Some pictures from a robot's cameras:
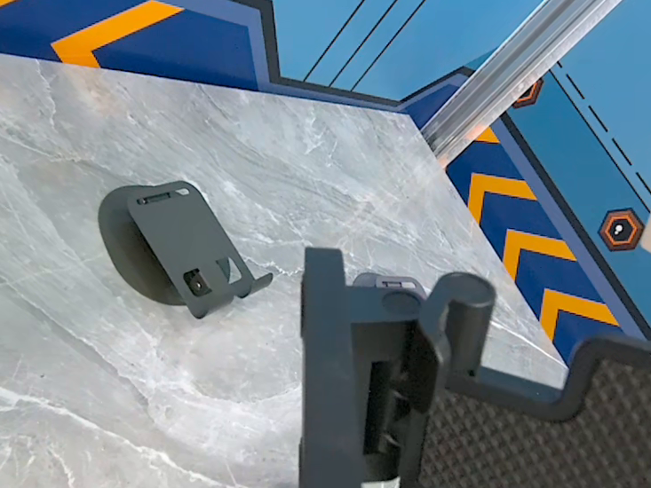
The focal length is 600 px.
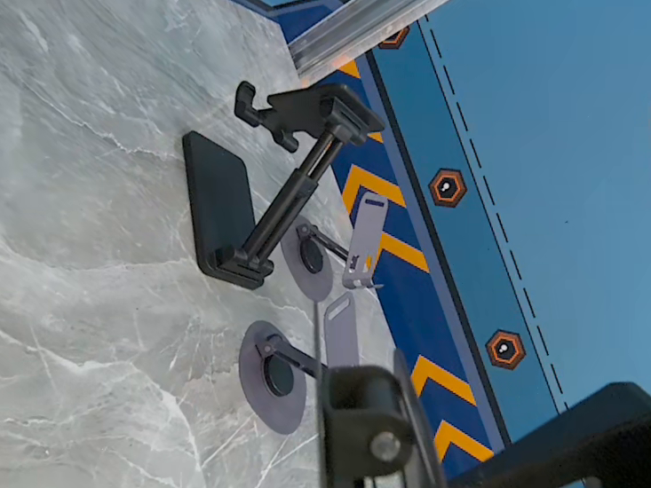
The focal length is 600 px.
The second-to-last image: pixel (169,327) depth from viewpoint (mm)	333
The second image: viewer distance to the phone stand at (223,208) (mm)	478
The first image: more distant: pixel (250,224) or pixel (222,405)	pixel (250,224)
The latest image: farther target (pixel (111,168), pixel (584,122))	pixel (584,122)
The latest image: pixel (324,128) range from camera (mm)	439
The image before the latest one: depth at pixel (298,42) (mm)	520
